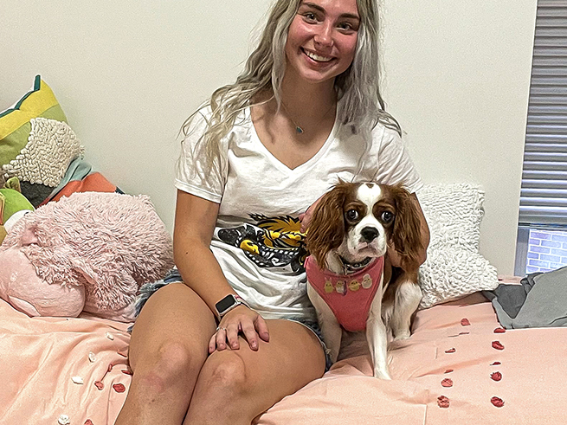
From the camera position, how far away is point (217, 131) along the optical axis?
1648 mm

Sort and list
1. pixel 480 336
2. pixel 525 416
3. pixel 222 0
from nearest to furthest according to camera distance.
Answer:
1. pixel 525 416
2. pixel 480 336
3. pixel 222 0

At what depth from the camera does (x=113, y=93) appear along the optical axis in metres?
2.19

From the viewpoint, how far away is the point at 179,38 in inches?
84.1

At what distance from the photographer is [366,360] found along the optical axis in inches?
63.0

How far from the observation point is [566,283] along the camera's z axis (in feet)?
6.08

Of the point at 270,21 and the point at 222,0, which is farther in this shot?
the point at 222,0

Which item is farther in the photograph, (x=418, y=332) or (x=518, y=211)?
(x=518, y=211)

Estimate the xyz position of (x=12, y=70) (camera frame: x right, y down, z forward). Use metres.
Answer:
(-0.87, -0.46, 2.21)

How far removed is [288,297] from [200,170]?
37 centimetres

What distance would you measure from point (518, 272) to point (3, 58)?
1901mm

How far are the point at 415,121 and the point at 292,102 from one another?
579 mm

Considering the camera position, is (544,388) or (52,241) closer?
(544,388)

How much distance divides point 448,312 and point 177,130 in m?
1.00

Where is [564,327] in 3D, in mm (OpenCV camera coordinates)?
(660, 270, 1663)

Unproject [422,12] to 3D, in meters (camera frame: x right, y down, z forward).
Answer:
(0.41, -0.60, 2.08)

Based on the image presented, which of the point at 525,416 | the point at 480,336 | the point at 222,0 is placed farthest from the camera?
the point at 222,0

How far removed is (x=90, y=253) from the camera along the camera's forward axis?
176 centimetres

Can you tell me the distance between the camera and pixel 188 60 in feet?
7.06

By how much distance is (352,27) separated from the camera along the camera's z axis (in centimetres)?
161

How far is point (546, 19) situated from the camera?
2.30 m

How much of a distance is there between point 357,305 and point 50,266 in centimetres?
75

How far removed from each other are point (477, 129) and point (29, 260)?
1349 mm
